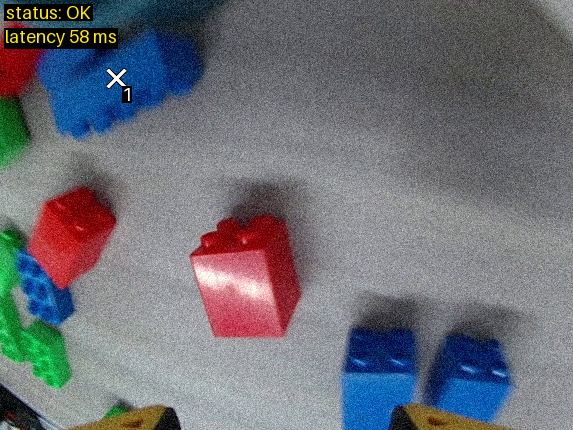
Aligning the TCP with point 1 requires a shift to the left.
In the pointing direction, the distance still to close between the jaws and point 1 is 7.7 cm.
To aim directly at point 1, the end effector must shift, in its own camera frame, up.
